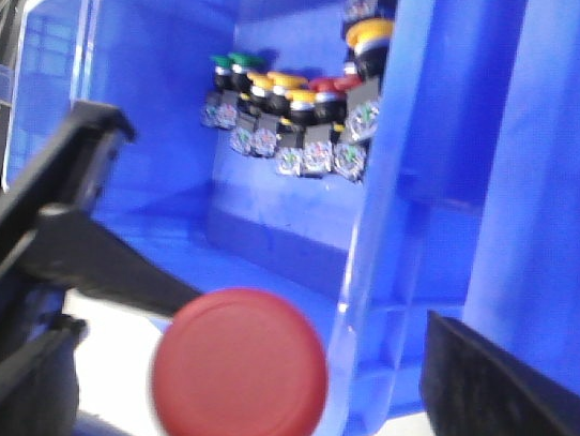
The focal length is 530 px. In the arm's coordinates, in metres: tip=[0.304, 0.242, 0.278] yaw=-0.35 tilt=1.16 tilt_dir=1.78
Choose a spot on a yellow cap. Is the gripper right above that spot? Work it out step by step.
Yellow cap: pixel (371, 28)
Going straight down, the gripper lands at: (252, 364)
Offset right in the picture ≈ -0.041 m, ignoring height (the point only appears right of the landing spot because of the viewpoint)
Offset up in the picture ≈ 0.250 m
Picture right, in the arm's axes = (cos(yaw), sin(yaw)) = (cos(-0.35), sin(-0.35)) = (0.939, -0.343)
Picture up, in the arm's axes = (-sin(yaw), cos(yaw)) = (0.343, 0.939)
Move = offset right × picture right + offset up × picture up = -0.041 × (0.939, -0.343) + 0.250 × (0.343, 0.939) = (0.047, 0.249) m
Goal = tip + move = (0.304, 0.242) + (0.047, 0.249) = (0.351, 0.491) m
Distance to move = √(0.047² + 0.249²) = 0.253 m
Lined up (within 0.02 m)? 0.253 ≥ 0.02, so no
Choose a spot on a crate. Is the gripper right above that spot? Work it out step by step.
Crate: pixel (368, 255)
Going straight down, the gripper lands at: (252, 364)
Offset right in the picture ≈ -0.018 m, ignoring height (the point only appears right of the landing spot because of the viewpoint)
Offset up in the picture ≈ 0.055 m
Picture right, in the arm's axes = (cos(yaw), sin(yaw)) = (cos(-0.35), sin(-0.35)) = (0.939, -0.343)
Picture up, in the arm's axes = (-sin(yaw), cos(yaw)) = (0.343, 0.939)
Move = offset right × picture right + offset up × picture up = -0.018 × (0.939, -0.343) + 0.055 × (0.343, 0.939) = (0.002, 0.058) m
Goal = tip + move = (0.304, 0.242) + (0.002, 0.058) = (0.306, 0.300) m
Distance to move = √(0.002² + 0.058²) = 0.058 m
Lined up (within 0.02 m)? 0.058 ≥ 0.02, so no
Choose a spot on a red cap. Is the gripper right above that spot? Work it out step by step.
Red cap: pixel (240, 376)
Going straight down, the gripper lands at: (252, 364)
Offset right in the picture ≈ 0.007 m, ignoring height (the point only appears left of the landing spot because of the viewpoint)
Offset up in the picture ≈ -0.006 m
Picture right, in the arm's axes = (cos(yaw), sin(yaw)) = (cos(-0.35), sin(-0.35)) = (0.939, -0.343)
Picture up, in the arm's axes = (-sin(yaw), cos(yaw)) = (0.343, 0.939)
Move = offset right × picture right + offset up × picture up = 0.007 × (0.939, -0.343) + (-0.006) × (0.343, 0.939) = (0.005, -0.008) m
Goal = tip + move = (0.304, 0.242) + (0.005, -0.008) = (0.309, 0.234) m
Distance to move = √(0.005² + (-0.008)²) = 0.009 m
Lined up (within 0.02 m)? 0.009 < 0.02, so yes
